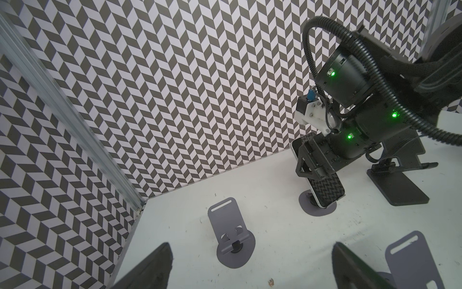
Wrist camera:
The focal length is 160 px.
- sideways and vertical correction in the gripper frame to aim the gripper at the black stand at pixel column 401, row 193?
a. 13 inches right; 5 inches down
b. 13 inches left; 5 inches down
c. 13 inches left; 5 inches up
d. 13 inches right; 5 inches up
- a
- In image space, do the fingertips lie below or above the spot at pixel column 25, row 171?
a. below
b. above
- a
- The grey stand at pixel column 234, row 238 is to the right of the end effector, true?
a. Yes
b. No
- b
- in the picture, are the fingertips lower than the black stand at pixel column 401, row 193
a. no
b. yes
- b
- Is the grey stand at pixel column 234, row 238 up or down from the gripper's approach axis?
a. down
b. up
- a
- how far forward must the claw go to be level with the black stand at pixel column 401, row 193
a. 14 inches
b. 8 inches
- b
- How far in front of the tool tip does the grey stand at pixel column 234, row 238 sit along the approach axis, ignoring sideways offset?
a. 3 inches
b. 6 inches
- b
